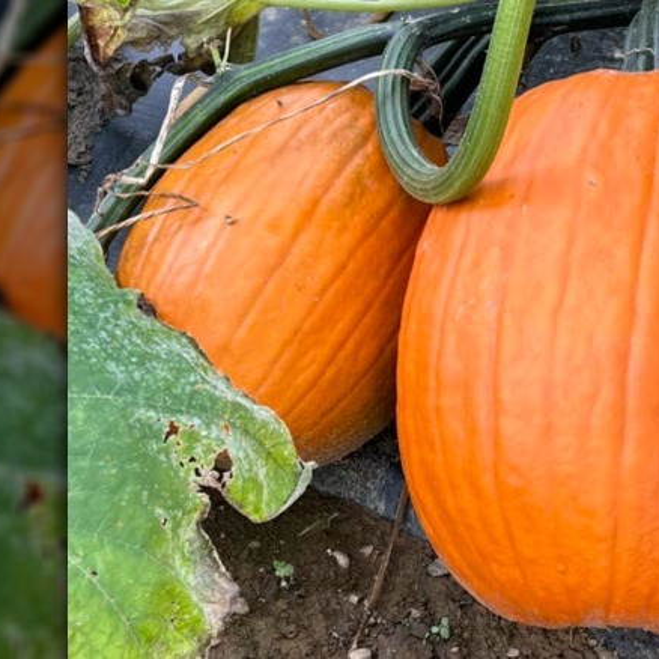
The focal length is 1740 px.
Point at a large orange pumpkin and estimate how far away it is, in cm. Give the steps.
Position in the image: (619, 360)
Opposite edges: (583, 622), (650, 75)
Size in the image = √((650 − 583)² + (622 − 75)²) = 551 px
True size ≈ 35.6 cm
Depth = focal length × true size ÷ size in the image = 1740 × 35.6 ÷ 551 = 112.4 cm
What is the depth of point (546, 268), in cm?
112.6
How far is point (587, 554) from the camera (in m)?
1.14
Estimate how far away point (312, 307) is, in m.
1.34
